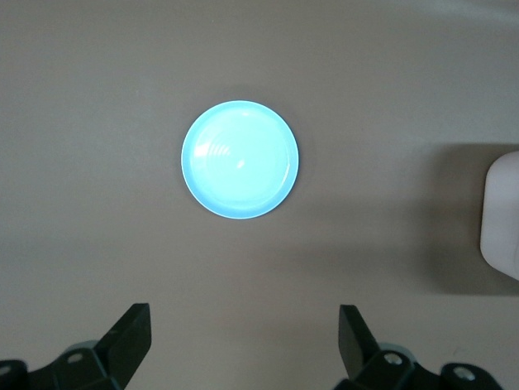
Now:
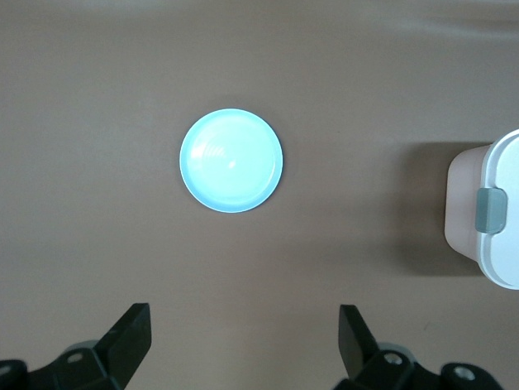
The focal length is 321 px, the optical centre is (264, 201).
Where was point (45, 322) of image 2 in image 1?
[28, 337]
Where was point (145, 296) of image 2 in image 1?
hidden
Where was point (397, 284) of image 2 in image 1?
[423, 303]
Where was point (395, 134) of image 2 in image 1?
[426, 133]
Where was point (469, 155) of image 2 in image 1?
[512, 158]
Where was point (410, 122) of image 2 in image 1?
[443, 119]
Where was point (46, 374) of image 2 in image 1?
on the gripper
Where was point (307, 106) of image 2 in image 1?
[326, 99]
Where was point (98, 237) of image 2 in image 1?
[89, 243]
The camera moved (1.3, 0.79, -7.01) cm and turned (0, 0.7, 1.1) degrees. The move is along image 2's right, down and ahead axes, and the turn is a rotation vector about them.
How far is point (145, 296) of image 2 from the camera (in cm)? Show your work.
In image 1: hidden, so can't triangulate
Depth by eye: about 61.2 cm
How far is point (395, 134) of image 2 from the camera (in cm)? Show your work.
In image 1: (426, 133)
Lens distortion: small
With the camera's turn undone = (426, 133) rotated by (0, -0.7, -1.1) degrees = (420, 130)
Disparity in x = 420 - 395 = 25 px
Pixels from centre = 420 - 264 = 156 px
Depth = (focal length * move right - pixels from centre * move ahead) / disparity = (321 * 1.3 - 156 * (-7.01)) / 25 = (417.3 - (-1093.56)) / 25 = 1510.86 / 25 = 60.4 cm
